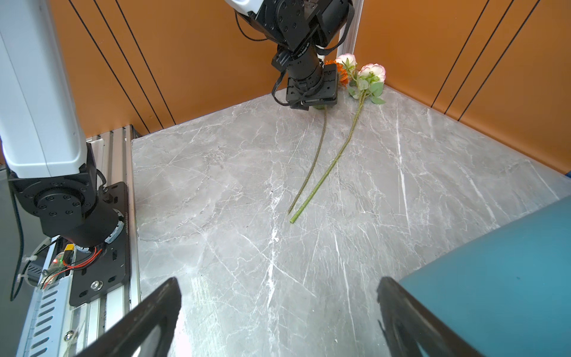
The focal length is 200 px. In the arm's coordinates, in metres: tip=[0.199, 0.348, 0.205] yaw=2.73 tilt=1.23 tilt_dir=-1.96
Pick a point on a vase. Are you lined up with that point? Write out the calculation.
Vase: pixel (494, 278)
Spot straight below the gripper: (285, 340)
Gap right in the picture ≈ 0.134 m
Gap up in the picture ≈ 0.011 m
Picture right, in the arm's axes = (cos(yaw), sin(yaw)) = (cos(2.73), sin(2.73)) = (-0.916, 0.400)
Picture up, in the arm's axes = (-sin(yaw), cos(yaw)) = (-0.400, -0.916)
Move = gap right × picture right + gap up × picture up = 0.134 × (-0.916, 0.400) + 0.011 × (-0.400, -0.916) = (-0.127, 0.044) m
Target = tip + move = (0.199, 0.348) + (-0.127, 0.044) = (0.072, 0.392) m
Distance to move = √((-0.127)² + 0.044²) = 0.134 m
Lined up (within 0.02 m)? 0.134 ≥ 0.02, so no
